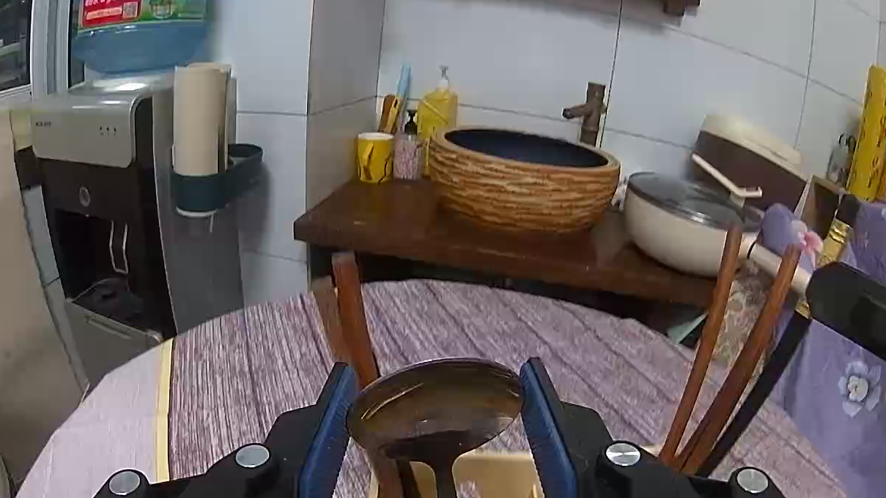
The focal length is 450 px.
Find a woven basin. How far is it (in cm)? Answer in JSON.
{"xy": [503, 178], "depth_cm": 71.7}
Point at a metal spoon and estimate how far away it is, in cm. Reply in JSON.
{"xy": [426, 412], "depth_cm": 10.9}
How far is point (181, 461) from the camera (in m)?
0.292
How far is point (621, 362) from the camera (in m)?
0.485
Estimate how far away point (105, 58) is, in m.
0.538
